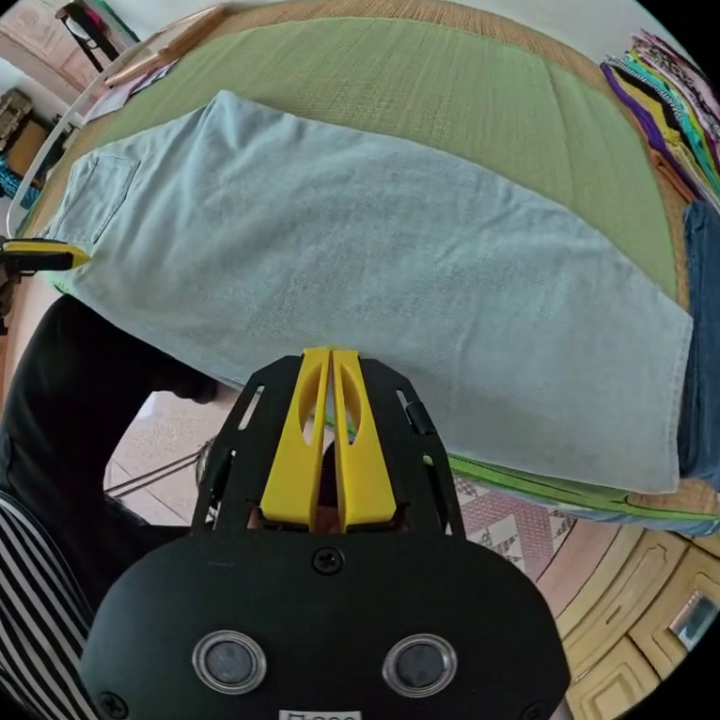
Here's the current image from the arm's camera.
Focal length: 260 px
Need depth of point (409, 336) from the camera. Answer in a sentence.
Judging by eye, point (409, 336) is 26.5 cm from the camera.
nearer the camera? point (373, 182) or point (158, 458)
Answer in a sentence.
Comparing point (373, 182) and point (158, 458), the smaller distance from the camera belongs to point (373, 182).
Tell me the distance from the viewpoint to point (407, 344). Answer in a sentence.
In camera coordinates, point (407, 344) has a depth of 26.4 cm.
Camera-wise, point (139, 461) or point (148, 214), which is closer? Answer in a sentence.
Depth-wise, of point (139, 461) and point (148, 214), the nearer is point (148, 214).
